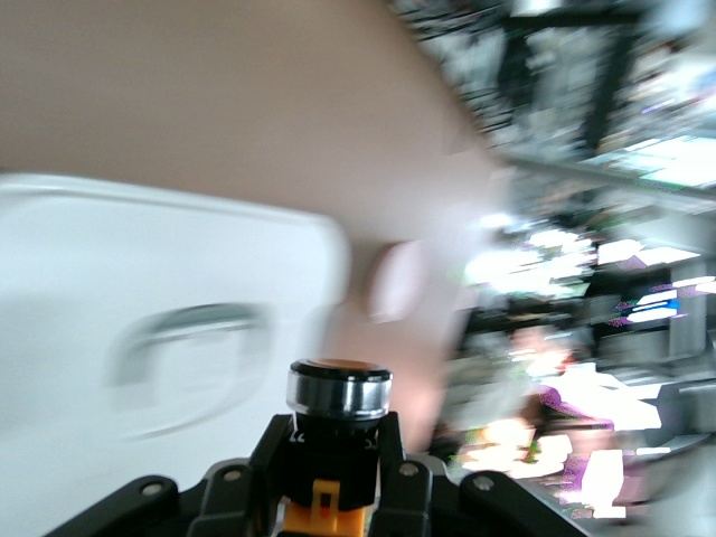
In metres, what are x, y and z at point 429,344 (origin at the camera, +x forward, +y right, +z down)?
(1.328, 0.207, 0.216)

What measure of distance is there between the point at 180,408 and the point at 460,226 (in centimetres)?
106.9

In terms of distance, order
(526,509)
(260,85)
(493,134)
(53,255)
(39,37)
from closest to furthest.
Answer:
(526,509)
(53,255)
(39,37)
(260,85)
(493,134)

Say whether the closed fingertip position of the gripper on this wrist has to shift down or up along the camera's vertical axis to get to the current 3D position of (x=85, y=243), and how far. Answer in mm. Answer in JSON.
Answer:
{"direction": "up", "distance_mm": 77}

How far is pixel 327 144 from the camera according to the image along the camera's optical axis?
2.015 ft

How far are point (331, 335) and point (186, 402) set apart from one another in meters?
0.50

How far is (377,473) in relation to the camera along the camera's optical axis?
0.14 meters

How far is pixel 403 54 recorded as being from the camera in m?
0.72

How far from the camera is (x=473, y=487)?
4.22 inches

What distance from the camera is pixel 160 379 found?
271 millimetres

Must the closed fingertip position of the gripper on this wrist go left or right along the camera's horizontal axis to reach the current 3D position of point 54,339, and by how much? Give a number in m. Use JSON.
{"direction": "left", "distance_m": 0.137}

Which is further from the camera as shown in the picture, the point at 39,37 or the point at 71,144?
the point at 71,144

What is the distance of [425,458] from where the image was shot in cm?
13.4

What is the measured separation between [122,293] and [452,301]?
4.127 feet

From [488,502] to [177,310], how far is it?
22.2cm

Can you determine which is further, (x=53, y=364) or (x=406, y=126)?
(x=406, y=126)

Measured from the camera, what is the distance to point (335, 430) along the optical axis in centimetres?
13.6

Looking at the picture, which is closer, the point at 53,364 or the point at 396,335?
the point at 53,364

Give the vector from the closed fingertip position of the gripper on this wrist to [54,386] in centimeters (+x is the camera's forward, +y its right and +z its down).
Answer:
(4.8, -14.1, -0.6)

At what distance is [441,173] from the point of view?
102.0 centimetres

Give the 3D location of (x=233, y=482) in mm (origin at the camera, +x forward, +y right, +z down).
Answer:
(112, -33, 55)

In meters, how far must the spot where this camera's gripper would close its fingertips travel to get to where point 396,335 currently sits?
0.91

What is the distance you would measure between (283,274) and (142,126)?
0.19 m

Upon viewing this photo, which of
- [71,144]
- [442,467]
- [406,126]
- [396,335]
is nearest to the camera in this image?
[442,467]

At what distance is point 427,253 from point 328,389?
97.3 centimetres

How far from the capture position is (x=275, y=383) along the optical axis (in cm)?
39.0

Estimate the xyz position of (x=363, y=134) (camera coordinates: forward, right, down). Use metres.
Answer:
(0.687, 0.002, -0.220)
